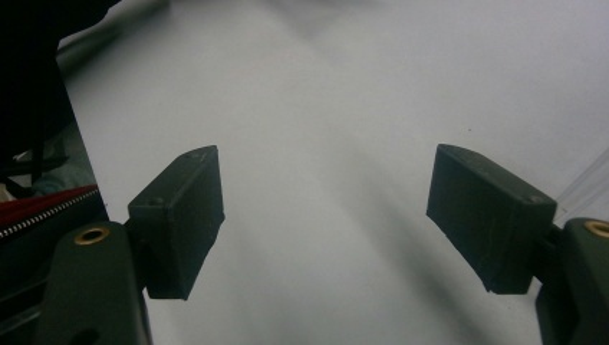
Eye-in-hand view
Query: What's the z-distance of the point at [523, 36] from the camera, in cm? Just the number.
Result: 16.1
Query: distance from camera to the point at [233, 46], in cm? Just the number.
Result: 23.6
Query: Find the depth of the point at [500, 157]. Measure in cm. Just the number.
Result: 13.9
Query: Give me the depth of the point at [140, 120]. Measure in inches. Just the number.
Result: 9.3
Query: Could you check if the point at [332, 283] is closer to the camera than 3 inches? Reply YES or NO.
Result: NO
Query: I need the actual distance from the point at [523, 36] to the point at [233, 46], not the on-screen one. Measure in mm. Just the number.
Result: 185
